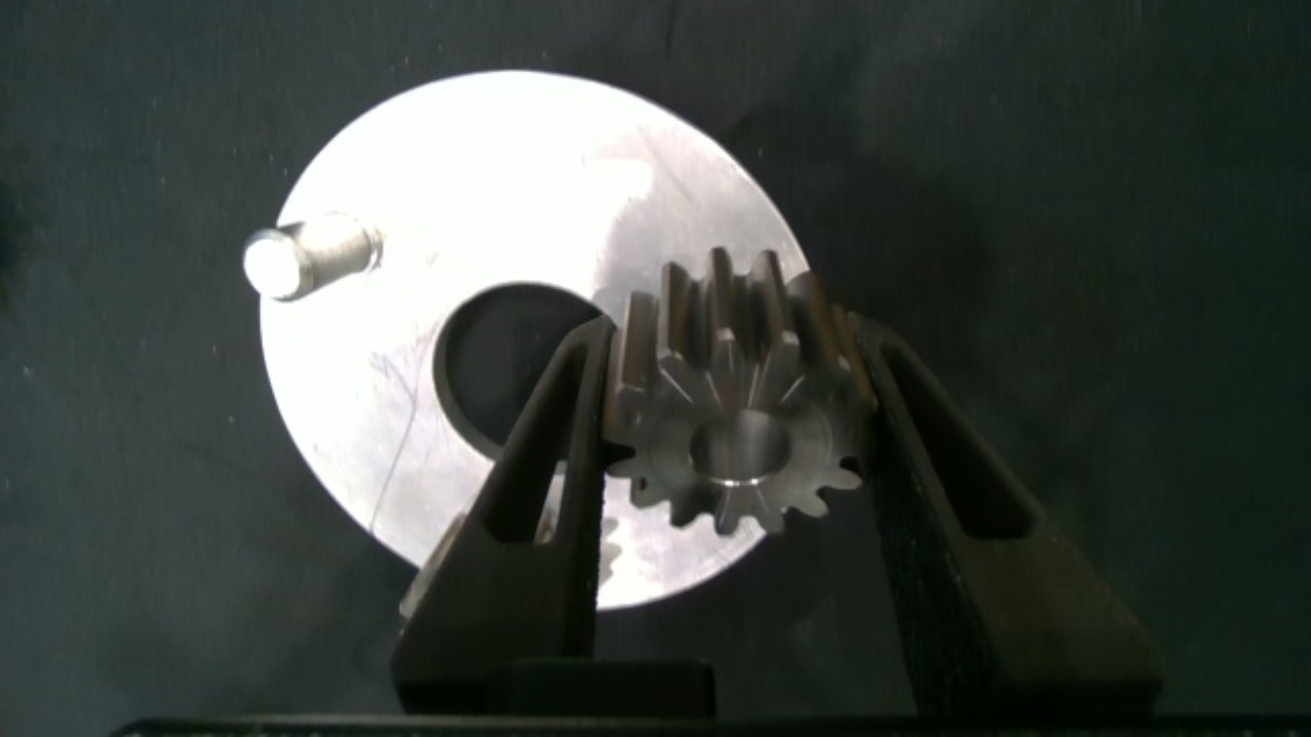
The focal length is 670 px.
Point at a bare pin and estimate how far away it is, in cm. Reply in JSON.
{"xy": [308, 258], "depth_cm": 12.6}
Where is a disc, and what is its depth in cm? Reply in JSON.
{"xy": [472, 185], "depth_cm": 14.4}
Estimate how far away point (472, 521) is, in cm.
7.8
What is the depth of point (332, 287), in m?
0.156
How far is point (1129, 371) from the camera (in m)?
0.150
